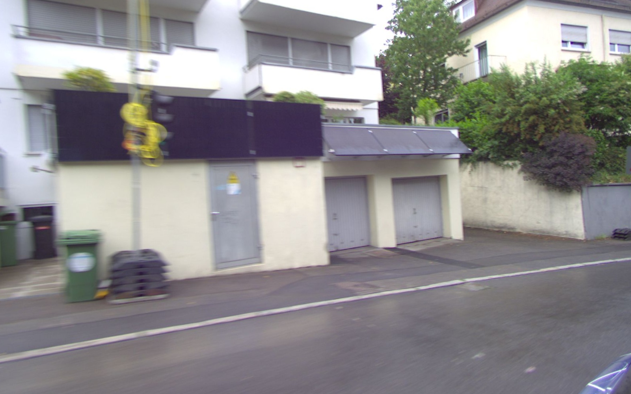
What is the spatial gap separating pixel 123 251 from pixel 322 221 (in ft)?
18.2

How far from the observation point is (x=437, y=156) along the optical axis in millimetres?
12736

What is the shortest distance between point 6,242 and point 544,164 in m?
16.1

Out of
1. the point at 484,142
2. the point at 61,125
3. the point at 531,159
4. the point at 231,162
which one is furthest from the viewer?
the point at 484,142

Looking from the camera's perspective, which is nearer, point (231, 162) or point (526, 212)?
point (231, 162)

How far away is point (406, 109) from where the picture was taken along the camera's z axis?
21.4 m

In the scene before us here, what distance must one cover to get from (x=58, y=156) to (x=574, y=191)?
1484cm

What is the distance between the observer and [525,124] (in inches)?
562

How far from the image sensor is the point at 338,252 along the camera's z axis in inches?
420

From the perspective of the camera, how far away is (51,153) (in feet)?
19.6

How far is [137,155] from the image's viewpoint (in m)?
6.06

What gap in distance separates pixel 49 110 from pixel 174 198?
2.44 m

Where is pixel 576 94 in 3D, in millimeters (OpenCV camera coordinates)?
(9691, -3680, 15323)

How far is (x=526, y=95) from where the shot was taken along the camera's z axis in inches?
561

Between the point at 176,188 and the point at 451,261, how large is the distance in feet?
21.1

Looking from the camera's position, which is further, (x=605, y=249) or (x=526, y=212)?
(x=526, y=212)

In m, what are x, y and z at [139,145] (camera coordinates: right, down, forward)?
(-2.84, -0.81, 6.12)

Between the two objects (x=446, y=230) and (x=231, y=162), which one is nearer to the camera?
(x=231, y=162)

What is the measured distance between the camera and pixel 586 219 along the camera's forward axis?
44.0 feet

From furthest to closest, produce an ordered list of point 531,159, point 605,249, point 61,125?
1. point 531,159
2. point 605,249
3. point 61,125

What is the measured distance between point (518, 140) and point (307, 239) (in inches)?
414

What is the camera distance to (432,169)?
12658 mm

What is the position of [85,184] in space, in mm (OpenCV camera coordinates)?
(-3848, -196, 6261)
